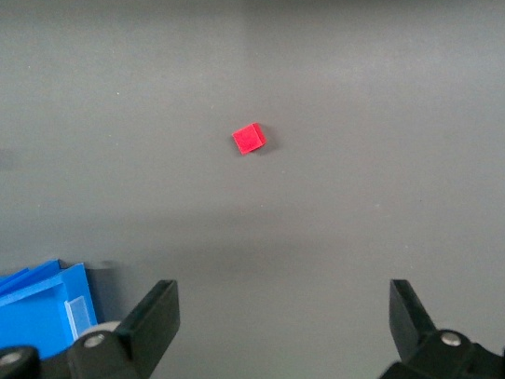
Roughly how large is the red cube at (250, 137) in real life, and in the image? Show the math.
True size ≈ 4.4 cm
Edges: (236, 144), (261, 132)
Apparent size = √((261 - 236)² + (144 - 132)²) = 28 px
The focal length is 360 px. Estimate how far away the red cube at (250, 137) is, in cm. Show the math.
Depth = focal length · true size / apparent size = 360 · 4.4 / 28 = 56.6 cm
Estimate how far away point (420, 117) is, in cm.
57.2
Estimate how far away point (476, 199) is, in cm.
59.0
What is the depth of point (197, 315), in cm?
63.4
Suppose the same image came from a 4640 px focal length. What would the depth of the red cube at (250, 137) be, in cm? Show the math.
Depth = focal length · true size / apparent size = 4640 · 4.4 / 28 = 729.1 cm
